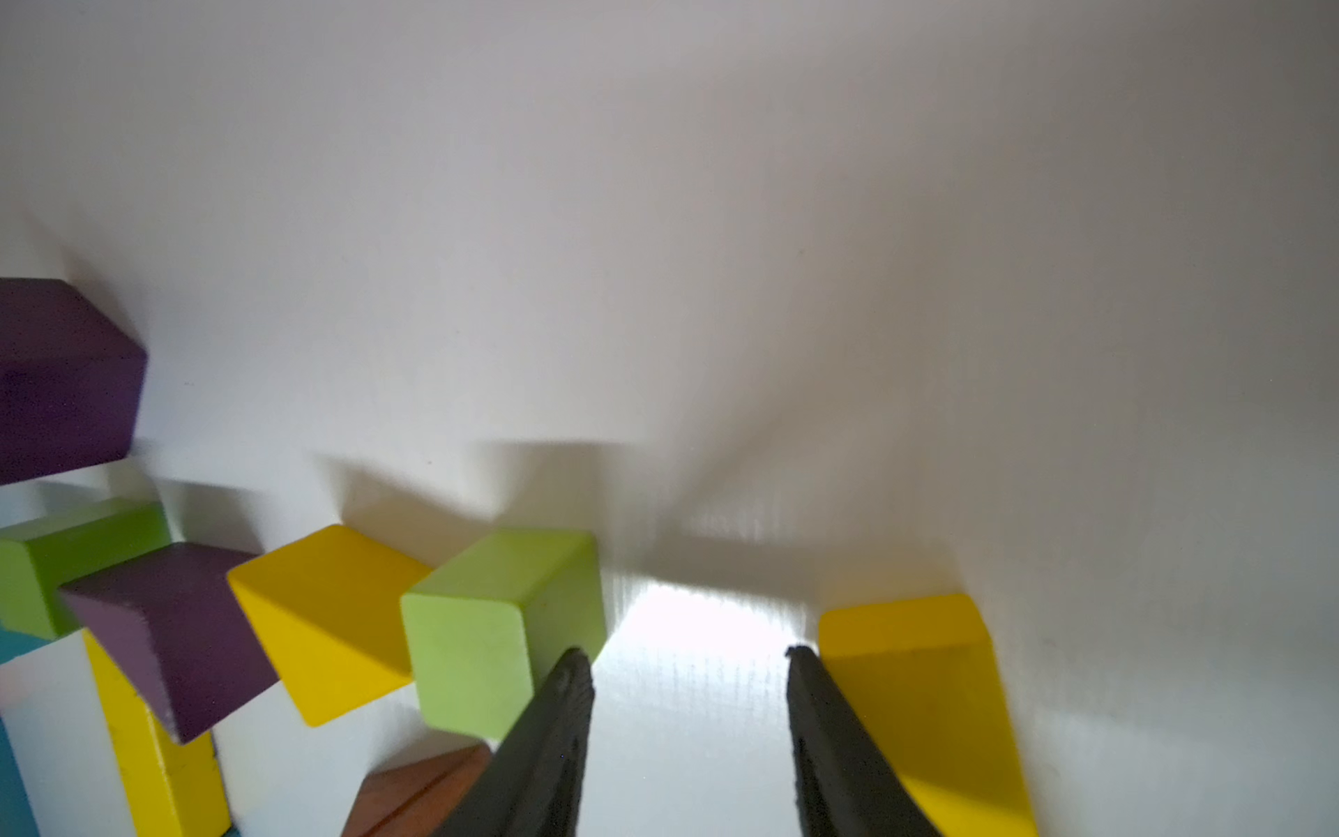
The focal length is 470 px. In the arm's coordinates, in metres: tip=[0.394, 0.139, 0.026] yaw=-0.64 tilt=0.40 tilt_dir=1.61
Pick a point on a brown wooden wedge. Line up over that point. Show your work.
Brown wooden wedge: pixel (413, 792)
Going straight down, the gripper lands at: (703, 620)
Error right in the image ≈ -0.085 m
Error up in the image ≈ -0.061 m
Image right, in the arm's axes = (cos(yaw), sin(yaw)) = (cos(-0.64), sin(-0.64)) = (0.802, -0.597)
Image up, in the arm's axes = (-sin(yaw), cos(yaw)) = (0.597, 0.802)
Move = error right · image right + error up · image up = -0.085 · (0.802, -0.597) + (-0.061) · (0.597, 0.802) = (-0.105, 0.002) m
New position = tip + move = (0.394, 0.139) + (-0.105, 0.002) = (0.289, 0.141) m
Length of the move = √((-0.105)² + 0.002²) = 0.105 m
Lined up to begin with (within 0.02 m)? 0.105 ≥ 0.02, so no
